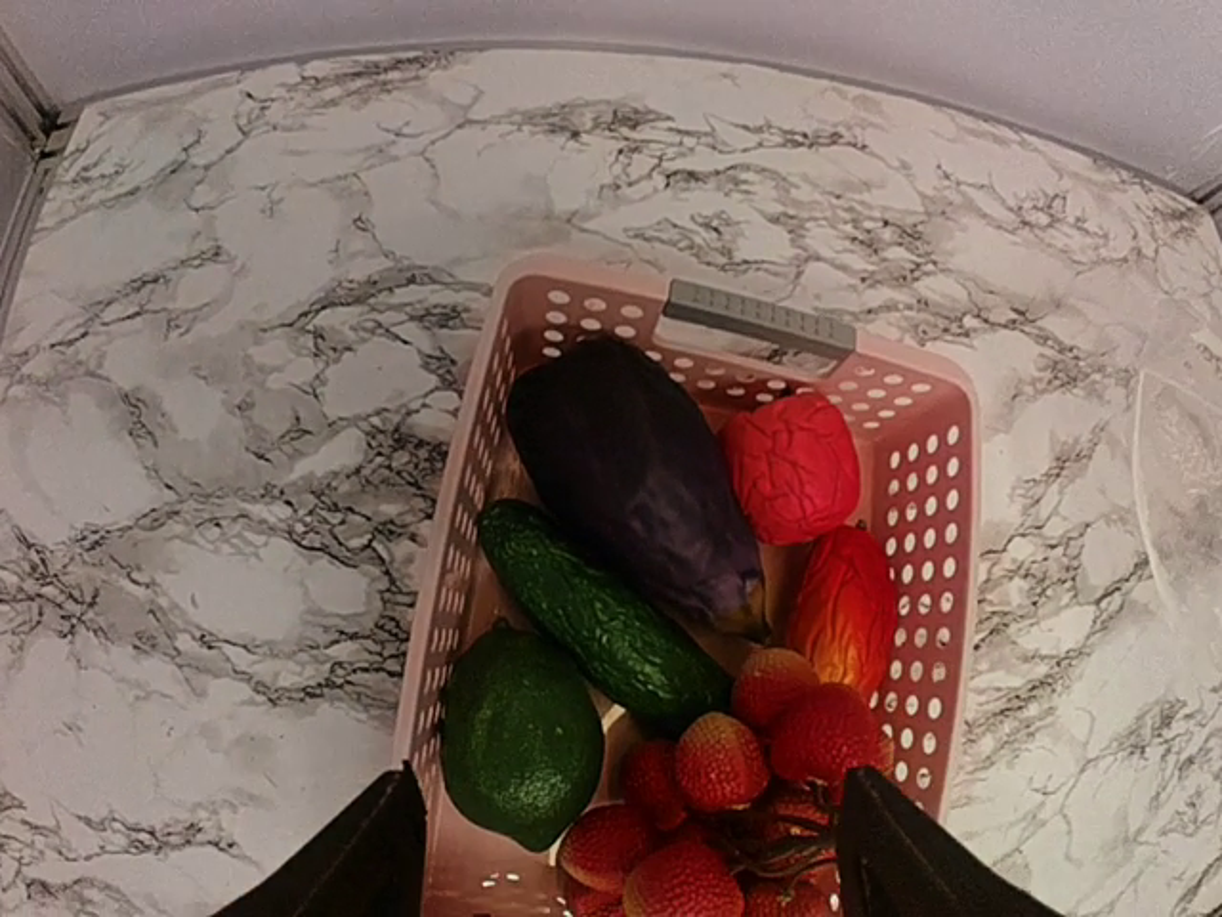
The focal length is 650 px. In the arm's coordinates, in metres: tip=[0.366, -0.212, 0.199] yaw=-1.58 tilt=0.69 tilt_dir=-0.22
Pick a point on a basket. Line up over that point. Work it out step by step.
Basket: at (905, 400)
Going straight down, the gripper lands at: (566, 706)
Error right in the picture ≈ 0.155 m
Error up in the picture ≈ 0.126 m
Picture right, in the arm's axes = (cos(yaw), sin(yaw)) = (cos(-1.58), sin(-1.58)) = (-0.009, -1.000)
Picture up, in the arm's axes = (-sin(yaw), cos(yaw)) = (1.000, -0.009)
Move = error right * picture right + error up * picture up = 0.155 * (-0.009, -1.000) + 0.126 * (1.000, -0.009) = (0.125, -0.156) m
Target = tip + move = (0.366, -0.212) + (0.125, -0.156) = (0.491, -0.368) m
Distance to move = sqrt(0.125^2 + (-0.156)^2) = 0.200 m
Lined up already (within 0.02 m)? 0.200 >= 0.02, so no
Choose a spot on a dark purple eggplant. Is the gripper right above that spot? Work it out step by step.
Dark purple eggplant: at (617, 447)
Going straight down, the gripper lands at: (566, 706)
Error right in the picture ≈ 0.018 m
Error up in the picture ≈ 0.096 m
Picture right, in the arm's axes = (cos(yaw), sin(yaw)) = (cos(-1.58), sin(-1.58)) = (-0.009, -1.000)
Picture up, in the arm's axes = (-sin(yaw), cos(yaw)) = (1.000, -0.009)
Move = error right * picture right + error up * picture up = 0.018 * (-0.009, -1.000) + 0.096 * (1.000, -0.009) = (0.096, -0.019) m
Target = tip + move = (0.366, -0.212) + (0.096, -0.019) = (0.462, -0.231) m
Distance to move = sqrt(0.096^2 + (-0.019)^2) = 0.098 m
Lined up (within 0.02 m)? 0.098 >= 0.02, so no
